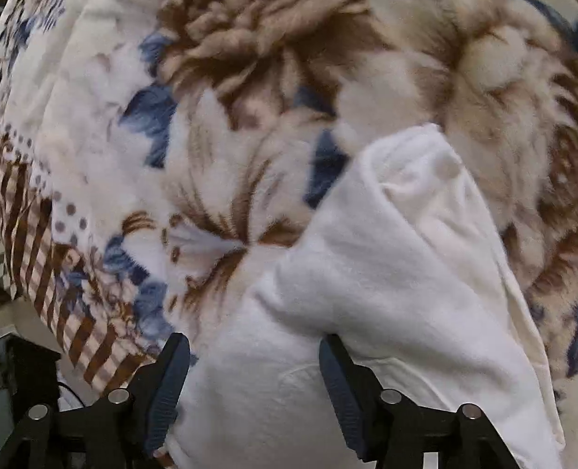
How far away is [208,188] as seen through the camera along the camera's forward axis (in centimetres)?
17.1

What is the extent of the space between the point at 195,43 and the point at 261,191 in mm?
113

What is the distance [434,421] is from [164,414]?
8.6 centimetres

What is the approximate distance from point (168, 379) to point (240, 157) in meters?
0.122

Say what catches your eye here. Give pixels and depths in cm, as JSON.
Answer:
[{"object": "floral blanket", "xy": [255, 87], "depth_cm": 15.0}]

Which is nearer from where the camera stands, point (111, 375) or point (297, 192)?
point (297, 192)

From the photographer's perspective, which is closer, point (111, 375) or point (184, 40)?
point (184, 40)

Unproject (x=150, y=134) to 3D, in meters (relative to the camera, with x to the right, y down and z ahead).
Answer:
(-0.093, -0.072, 0.177)

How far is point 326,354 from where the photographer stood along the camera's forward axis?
0.373 ft

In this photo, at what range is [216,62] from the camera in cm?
15.4

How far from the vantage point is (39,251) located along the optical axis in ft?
0.774

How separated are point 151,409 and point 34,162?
12.51 inches

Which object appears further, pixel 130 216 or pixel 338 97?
pixel 130 216

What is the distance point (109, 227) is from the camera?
202 millimetres

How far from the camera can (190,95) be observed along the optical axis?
6.43 inches

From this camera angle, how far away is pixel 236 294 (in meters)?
0.177

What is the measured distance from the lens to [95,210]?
0.668ft

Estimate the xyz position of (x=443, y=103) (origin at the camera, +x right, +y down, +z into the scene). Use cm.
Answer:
(8.0, -6.8, 12.2)
